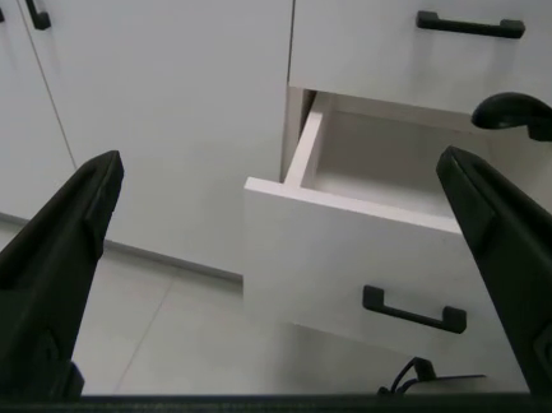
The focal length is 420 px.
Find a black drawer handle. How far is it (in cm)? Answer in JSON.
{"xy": [508, 29], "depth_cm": 41.3}
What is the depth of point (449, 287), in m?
0.398
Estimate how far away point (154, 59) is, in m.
0.564
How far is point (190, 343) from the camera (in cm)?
81.6
